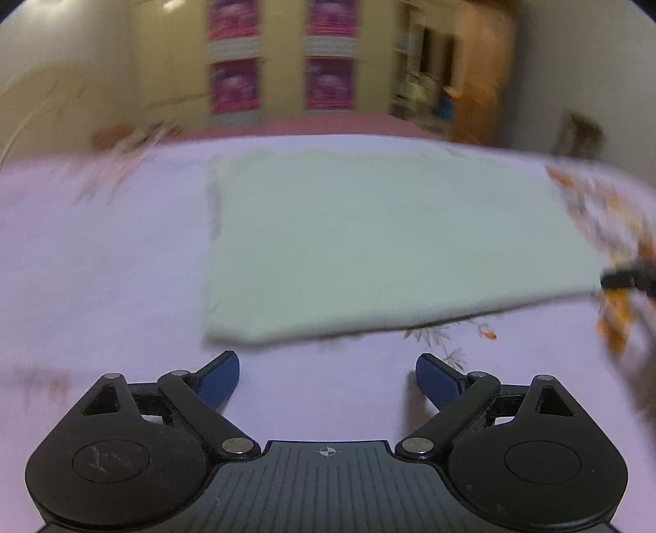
| pixel 207,114 depth from viewpoint | 2.0 m |
| depth excess of pixel 309,80 over pixel 533,256 | 1.8 m |
| distance pixel 564,107 to pixel 500,198 | 2.7 m |
| depth of pixel 487,83 | 2.3 m |
| pixel 500,198 depth value | 0.3 m |
| pixel 568,246 z-depth | 0.2 m |
